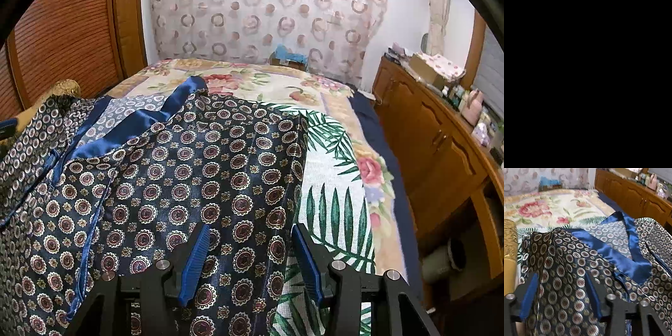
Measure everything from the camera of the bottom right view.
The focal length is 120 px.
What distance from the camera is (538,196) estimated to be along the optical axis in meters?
0.982

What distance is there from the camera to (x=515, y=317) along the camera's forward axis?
0.054m

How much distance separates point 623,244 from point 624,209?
154.3 cm

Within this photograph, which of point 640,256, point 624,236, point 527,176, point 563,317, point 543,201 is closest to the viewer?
point 563,317

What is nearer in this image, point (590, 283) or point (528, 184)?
point (590, 283)

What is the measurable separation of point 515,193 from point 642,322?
197.0 cm

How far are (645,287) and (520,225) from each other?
2.455 feet

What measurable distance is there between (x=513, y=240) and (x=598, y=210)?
897mm

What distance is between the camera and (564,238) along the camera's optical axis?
242 millimetres

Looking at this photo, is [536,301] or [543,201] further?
[543,201]

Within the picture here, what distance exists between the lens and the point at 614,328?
5.4 centimetres

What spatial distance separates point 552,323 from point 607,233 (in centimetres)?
23.0

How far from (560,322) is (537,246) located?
13.8cm

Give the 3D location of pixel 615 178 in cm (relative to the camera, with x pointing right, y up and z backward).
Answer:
(49.7, 110.8, -151.5)

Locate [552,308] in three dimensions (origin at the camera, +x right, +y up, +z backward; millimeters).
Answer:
(-45, -80, -144)

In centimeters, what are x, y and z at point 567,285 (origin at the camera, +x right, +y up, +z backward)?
(-3.1, -5.1, -17.2)

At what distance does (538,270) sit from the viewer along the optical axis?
0.172 metres

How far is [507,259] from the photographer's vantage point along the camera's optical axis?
0.134 metres

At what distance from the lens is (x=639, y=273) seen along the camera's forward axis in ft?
0.717

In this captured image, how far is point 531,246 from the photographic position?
0.197m

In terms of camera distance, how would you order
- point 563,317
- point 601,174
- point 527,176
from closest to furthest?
point 563,317 → point 527,176 → point 601,174

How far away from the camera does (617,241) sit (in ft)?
0.887

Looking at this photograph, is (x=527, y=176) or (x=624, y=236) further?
(x=527, y=176)
